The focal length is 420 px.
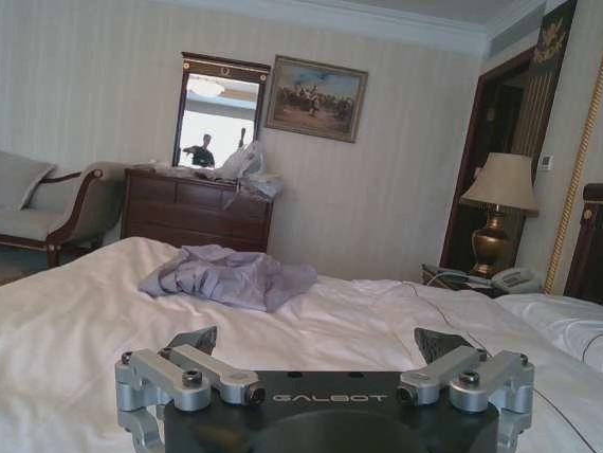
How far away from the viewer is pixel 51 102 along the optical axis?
3.551m

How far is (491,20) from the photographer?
11.105 ft

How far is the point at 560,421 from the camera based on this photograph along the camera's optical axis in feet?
2.441

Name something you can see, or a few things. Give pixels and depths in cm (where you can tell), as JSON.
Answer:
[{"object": "lamp", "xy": [500, 210], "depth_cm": 240.6}, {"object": "sofa", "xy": [29, 207]}, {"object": "bed", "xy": [48, 333], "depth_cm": 79.4}, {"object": "dark dresser", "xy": [196, 207], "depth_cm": 320.9}]

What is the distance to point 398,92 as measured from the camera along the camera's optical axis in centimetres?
359.6

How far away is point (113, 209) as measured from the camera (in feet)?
11.377

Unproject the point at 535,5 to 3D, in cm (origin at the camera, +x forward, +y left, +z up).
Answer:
(283.8, -157.9, 148.8)

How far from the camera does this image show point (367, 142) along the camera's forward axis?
3.645 meters

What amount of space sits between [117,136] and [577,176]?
3.386 m

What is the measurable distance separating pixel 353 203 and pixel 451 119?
1110 mm

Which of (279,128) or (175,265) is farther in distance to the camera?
(279,128)

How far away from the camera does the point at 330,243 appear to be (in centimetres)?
374.9

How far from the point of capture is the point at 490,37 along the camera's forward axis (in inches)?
136.51

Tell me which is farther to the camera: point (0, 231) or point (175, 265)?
point (0, 231)

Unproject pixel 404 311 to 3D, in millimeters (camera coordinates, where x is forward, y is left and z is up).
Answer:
(1265, -316, -261)

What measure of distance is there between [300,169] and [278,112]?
522mm

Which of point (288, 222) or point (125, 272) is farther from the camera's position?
point (288, 222)

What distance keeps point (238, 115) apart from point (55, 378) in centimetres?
313.5
